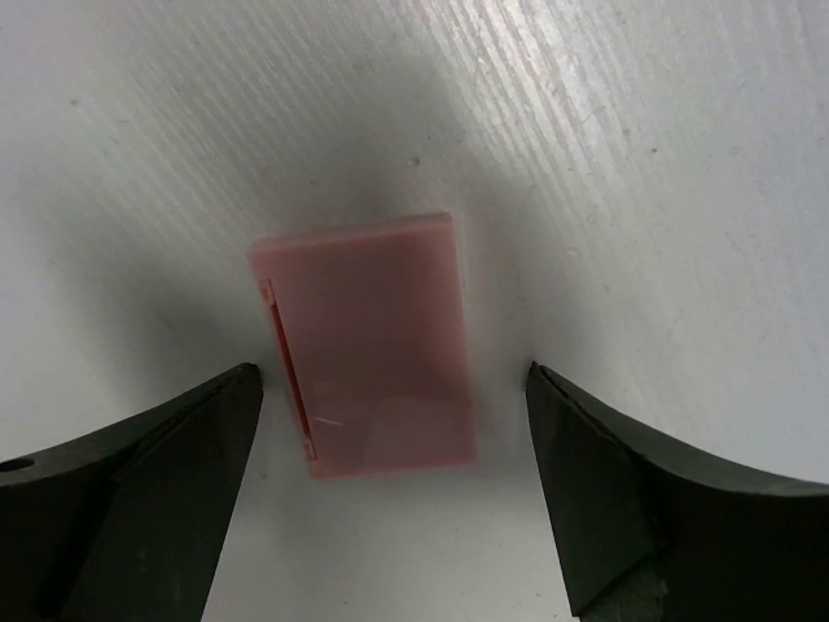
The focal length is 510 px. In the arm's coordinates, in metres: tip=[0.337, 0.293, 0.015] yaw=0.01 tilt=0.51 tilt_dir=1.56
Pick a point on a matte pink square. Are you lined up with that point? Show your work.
Matte pink square: pixel (364, 301)
Going straight down, the gripper lands at: (393, 375)
Error right in the image ≈ -0.007 m
Error up in the image ≈ 0.027 m
Image right, in the arm's axes = (cos(yaw), sin(yaw)) = (cos(0.01), sin(0.01)) = (1.000, 0.010)
Image up, in the arm's axes = (-sin(yaw), cos(yaw)) = (-0.010, 1.000)
Move = error right × image right + error up × image up = -0.007 × (1.000, 0.010) + 0.027 × (-0.010, 1.000) = (-0.007, 0.027) m
Target = tip + move = (0.337, 0.293) + (-0.007, 0.027) = (0.330, 0.320) m
Distance to move = √((-0.007)² + 0.027²) = 0.028 m
Lined up (within 0.02 m)? 0.028 ≥ 0.02, so no
